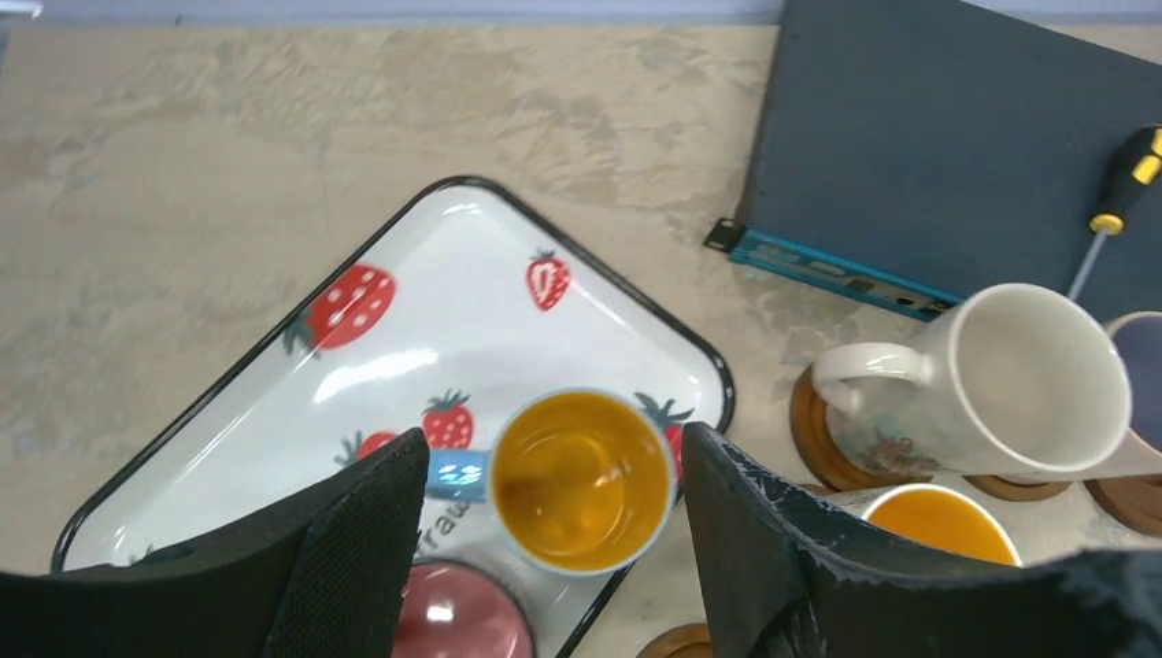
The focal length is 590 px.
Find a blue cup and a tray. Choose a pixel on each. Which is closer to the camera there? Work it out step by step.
Blue cup: pixel (583, 480), depth ≈ 29.4 cm
Tray: pixel (411, 315), depth ≈ 39.8 cm
Comparison: 29.4 < 39.8
Answer: blue cup
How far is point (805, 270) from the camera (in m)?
0.43
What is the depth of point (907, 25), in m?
0.48
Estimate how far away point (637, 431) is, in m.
0.28
